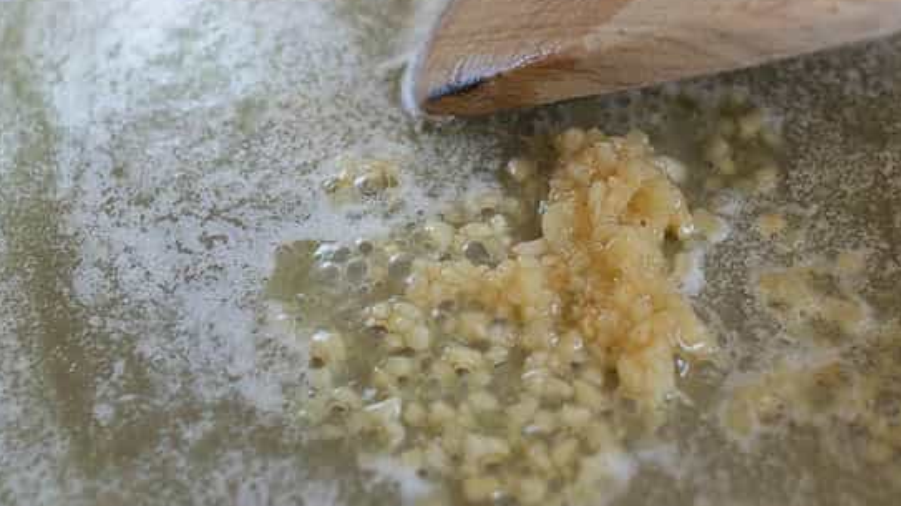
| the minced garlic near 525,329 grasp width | 55 millimeters |
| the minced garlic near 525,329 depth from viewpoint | 397 millimeters |
